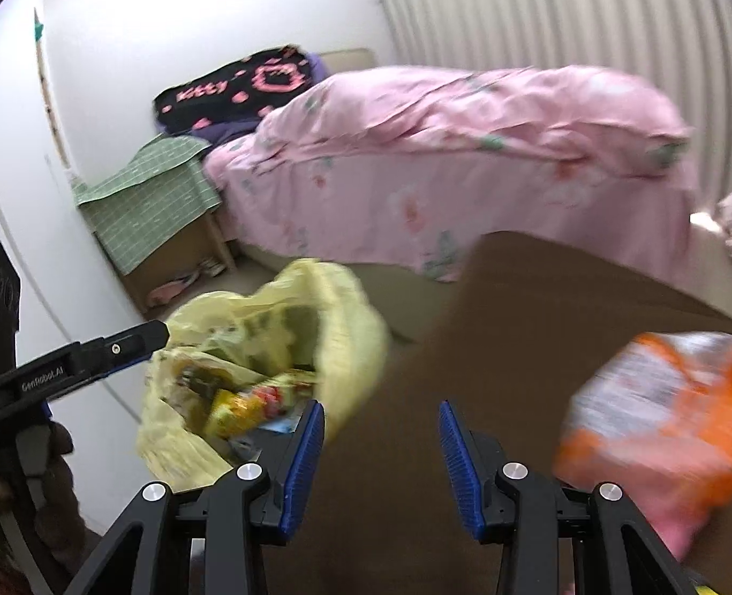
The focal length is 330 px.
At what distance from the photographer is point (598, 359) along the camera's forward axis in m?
0.20

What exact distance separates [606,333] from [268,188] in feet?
3.55

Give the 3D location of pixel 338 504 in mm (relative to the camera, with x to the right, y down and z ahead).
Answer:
(-17, 114, 158)

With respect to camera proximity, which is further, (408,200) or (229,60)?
(229,60)

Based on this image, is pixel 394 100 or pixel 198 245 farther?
pixel 198 245

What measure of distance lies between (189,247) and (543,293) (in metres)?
1.89

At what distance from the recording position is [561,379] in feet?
0.64

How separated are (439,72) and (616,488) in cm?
81.6

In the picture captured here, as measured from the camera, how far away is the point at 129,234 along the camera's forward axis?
1.23 m

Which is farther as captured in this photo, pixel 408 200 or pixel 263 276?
pixel 263 276

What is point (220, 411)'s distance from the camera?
290 mm

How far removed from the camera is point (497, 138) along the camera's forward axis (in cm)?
41.7

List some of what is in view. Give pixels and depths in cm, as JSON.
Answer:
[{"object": "brown bench", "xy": [514, 309], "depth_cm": 25.8}, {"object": "green checked cloth", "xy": [156, 191], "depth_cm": 125.3}]

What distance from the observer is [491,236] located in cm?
36.1

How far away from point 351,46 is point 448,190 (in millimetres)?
2274

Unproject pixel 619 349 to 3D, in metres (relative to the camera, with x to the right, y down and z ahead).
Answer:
(0.197, 0.036, 0.200)

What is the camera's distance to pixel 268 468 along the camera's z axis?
0.255 feet

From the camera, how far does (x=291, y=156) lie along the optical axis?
86.2cm
